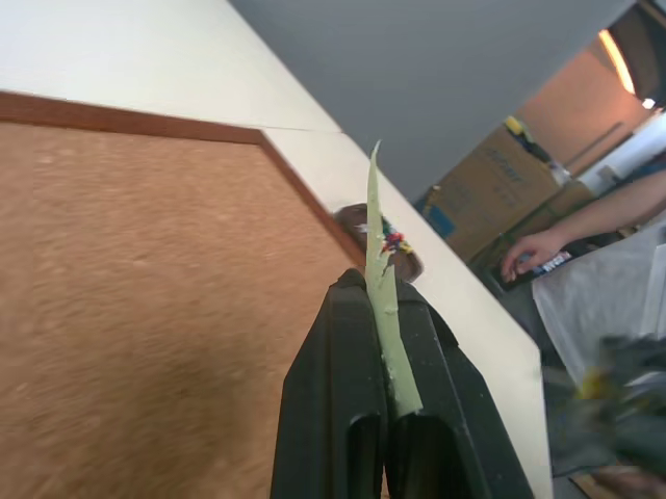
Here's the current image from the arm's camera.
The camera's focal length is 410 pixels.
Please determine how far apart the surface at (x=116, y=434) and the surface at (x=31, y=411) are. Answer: 0.023 m
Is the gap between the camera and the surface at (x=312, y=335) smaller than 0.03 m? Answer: No
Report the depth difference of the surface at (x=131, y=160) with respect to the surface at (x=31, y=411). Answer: 0.097 m
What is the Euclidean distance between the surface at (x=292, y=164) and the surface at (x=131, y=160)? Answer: 0.188 m
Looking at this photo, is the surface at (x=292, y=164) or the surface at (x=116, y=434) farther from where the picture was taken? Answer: The surface at (x=292, y=164)
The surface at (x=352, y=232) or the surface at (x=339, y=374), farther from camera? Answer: The surface at (x=352, y=232)
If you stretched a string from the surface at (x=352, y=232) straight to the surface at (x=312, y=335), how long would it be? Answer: 0.280 m
